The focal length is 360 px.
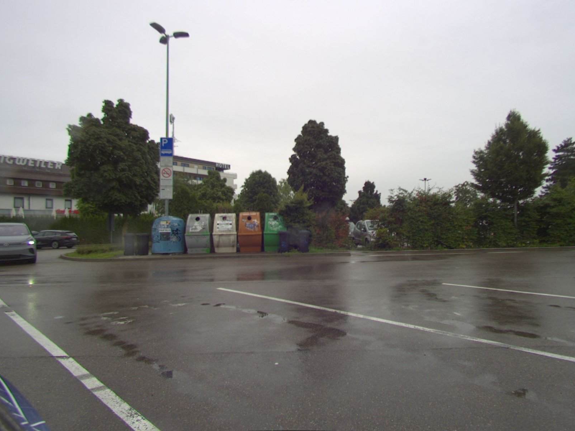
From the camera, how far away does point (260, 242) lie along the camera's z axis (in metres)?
15.4

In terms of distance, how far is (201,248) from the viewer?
602 inches

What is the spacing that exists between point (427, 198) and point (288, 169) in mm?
7985

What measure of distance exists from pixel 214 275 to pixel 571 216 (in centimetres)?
1707

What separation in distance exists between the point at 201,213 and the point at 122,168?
4396mm

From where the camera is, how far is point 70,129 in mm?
17792

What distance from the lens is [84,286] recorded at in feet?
28.6

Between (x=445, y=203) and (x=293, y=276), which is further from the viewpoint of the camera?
(x=445, y=203)

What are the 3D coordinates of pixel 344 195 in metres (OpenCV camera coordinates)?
(3.28, -1.12, 20.38)

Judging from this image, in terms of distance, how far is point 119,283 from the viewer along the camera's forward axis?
60.9 feet

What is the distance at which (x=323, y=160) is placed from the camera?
62.8 ft

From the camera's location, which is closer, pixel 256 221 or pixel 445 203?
pixel 256 221

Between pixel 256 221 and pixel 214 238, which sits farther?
pixel 214 238

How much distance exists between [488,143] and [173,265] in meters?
16.6

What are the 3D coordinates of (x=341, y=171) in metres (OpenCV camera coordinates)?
(2.85, -2.26, 18.87)

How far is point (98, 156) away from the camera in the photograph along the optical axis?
665 inches

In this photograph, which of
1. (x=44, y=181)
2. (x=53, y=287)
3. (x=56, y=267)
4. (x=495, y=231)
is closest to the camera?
(x=53, y=287)

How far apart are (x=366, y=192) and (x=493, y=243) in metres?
40.6

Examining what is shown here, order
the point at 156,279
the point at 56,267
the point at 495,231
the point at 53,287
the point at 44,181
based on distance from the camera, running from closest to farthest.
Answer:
the point at 53,287 → the point at 56,267 → the point at 156,279 → the point at 495,231 → the point at 44,181

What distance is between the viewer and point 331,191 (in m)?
20.7

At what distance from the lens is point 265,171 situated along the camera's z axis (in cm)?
6206

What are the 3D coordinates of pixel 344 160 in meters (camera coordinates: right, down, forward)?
(3.22, -3.01, 20.09)

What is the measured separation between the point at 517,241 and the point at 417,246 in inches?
203
